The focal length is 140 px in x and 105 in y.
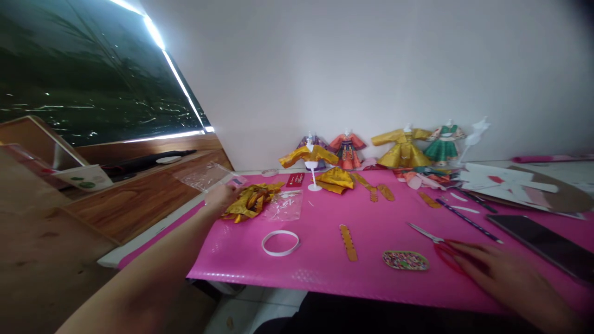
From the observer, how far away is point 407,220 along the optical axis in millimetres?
388

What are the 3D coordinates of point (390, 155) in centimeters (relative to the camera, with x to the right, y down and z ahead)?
(38.3, -8.0, 62.9)

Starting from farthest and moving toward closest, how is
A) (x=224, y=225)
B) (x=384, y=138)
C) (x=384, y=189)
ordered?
(x=384, y=138) → (x=384, y=189) → (x=224, y=225)

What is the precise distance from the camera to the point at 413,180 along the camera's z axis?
1.747ft

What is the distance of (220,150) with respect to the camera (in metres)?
0.814

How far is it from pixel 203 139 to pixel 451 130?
1171 mm

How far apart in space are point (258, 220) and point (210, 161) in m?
0.510

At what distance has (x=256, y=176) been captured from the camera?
0.774 meters

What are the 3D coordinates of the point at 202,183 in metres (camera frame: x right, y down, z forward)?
(-0.409, 0.078, 0.590)

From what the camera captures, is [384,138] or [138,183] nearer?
[138,183]

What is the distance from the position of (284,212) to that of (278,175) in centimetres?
34.8

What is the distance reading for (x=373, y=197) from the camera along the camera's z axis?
494mm

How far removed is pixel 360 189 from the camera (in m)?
0.550

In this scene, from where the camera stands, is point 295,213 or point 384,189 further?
point 384,189

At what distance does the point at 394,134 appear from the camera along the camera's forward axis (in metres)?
0.600

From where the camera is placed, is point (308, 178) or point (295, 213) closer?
point (295, 213)

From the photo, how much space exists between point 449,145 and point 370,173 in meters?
0.332

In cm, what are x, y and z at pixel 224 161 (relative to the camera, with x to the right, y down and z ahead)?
(-44.3, -5.8, 82.9)

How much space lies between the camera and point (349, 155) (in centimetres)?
67.7

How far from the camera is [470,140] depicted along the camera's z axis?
0.581 m

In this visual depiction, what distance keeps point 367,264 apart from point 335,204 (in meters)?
0.218

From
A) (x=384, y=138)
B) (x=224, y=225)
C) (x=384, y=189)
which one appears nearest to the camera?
(x=224, y=225)

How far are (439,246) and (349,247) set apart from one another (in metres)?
0.187
